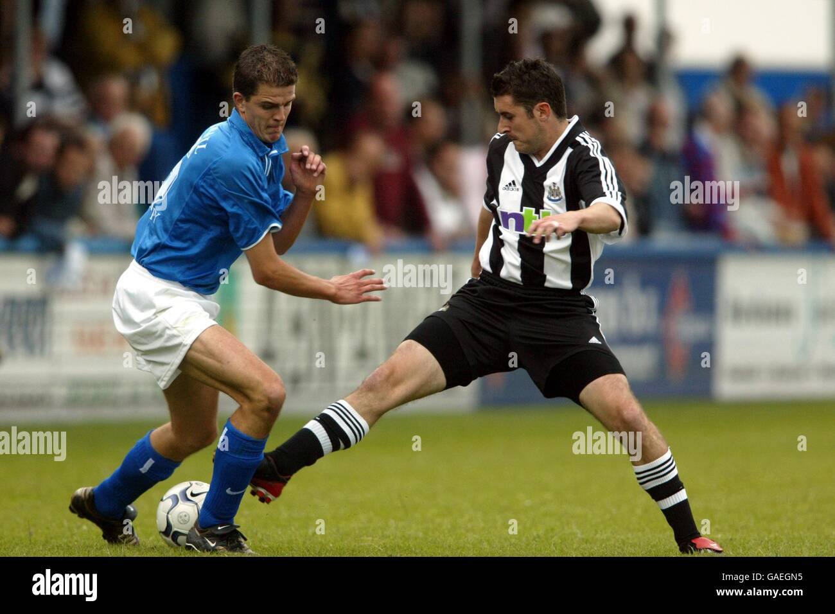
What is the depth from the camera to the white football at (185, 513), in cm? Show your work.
Edge pixels: (195, 480), (170, 545)
Real span across the view ≈ 34.1 cm
Span in pixels = √((195 − 170)² + (545 − 480)²) = 70 px
Focal length ≈ 1330 px
Distance from the camera = focal length × real span / span in pixels = 1330 × 34.1 / 70 = 647.9 cm
